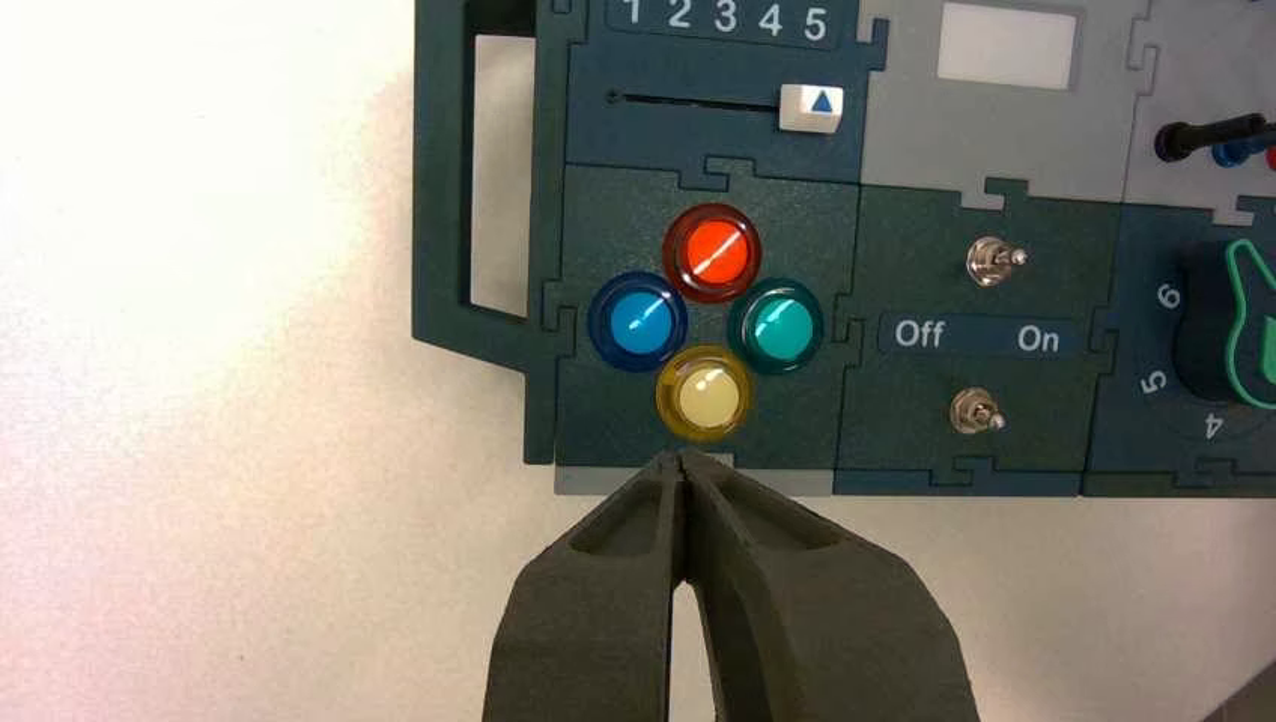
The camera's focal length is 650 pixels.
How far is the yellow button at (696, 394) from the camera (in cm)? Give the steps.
Physical size ~ 3.0 cm
Opposite edges: (655, 394), (751, 394)
Size in pixels = 751 - 655 = 96 px
Depth = focal length * physical size / size in pixels = 650 * 3.0 / 96 = 20.3 cm
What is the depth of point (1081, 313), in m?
0.217
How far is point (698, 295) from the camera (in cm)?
19.9
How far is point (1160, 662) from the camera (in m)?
0.358
